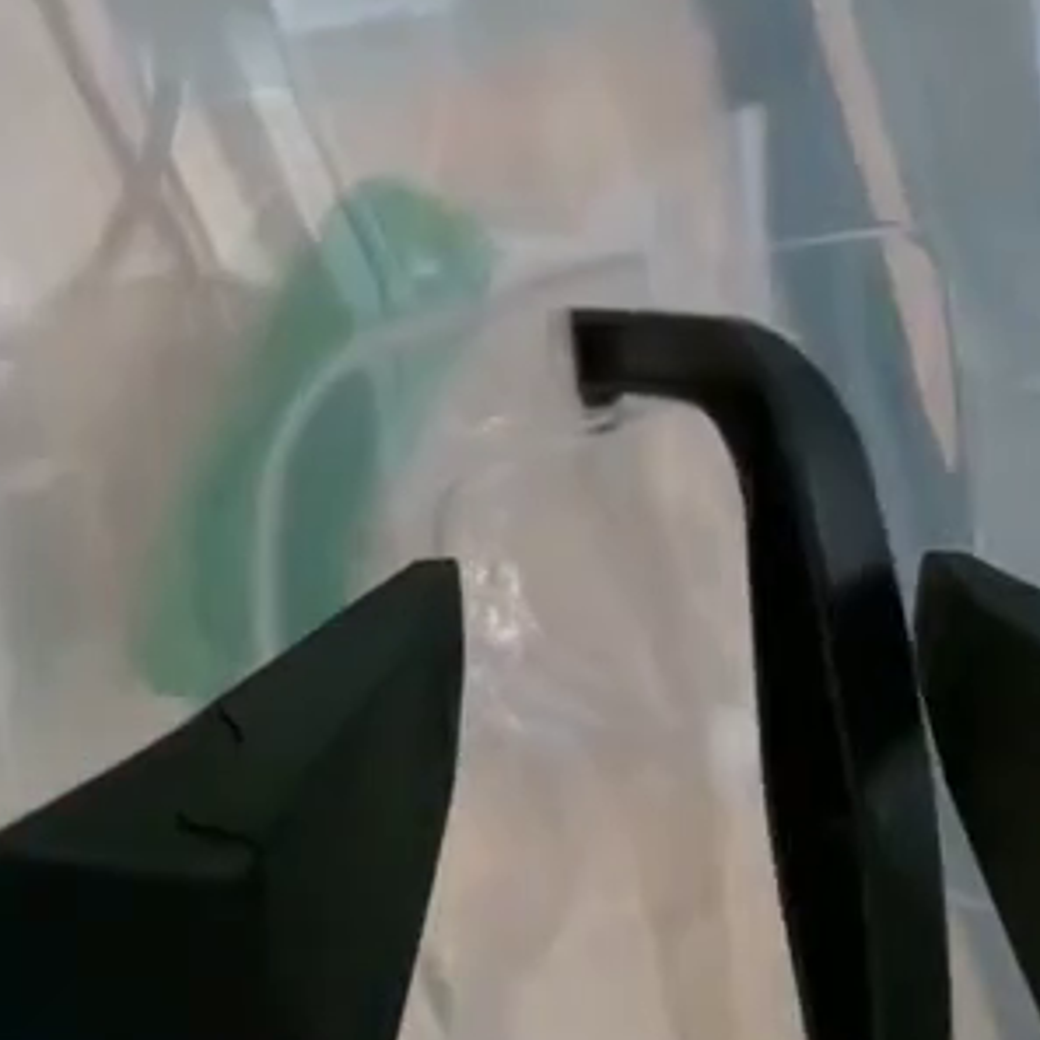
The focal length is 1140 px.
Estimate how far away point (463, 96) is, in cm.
28.0
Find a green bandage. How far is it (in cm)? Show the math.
Position in the image: (302, 456)
Opposite edges: (195, 698), (422, 189)
Size in pixels = sqrt((422 - 195)^2 + (698 - 189)^2) = 557 px
Real size: about 13.1 cm
Distance = focal length * real size / size in pixels = 1140 * 13.1 / 557 = 26.8 cm
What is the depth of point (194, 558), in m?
0.26
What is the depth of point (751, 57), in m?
0.30
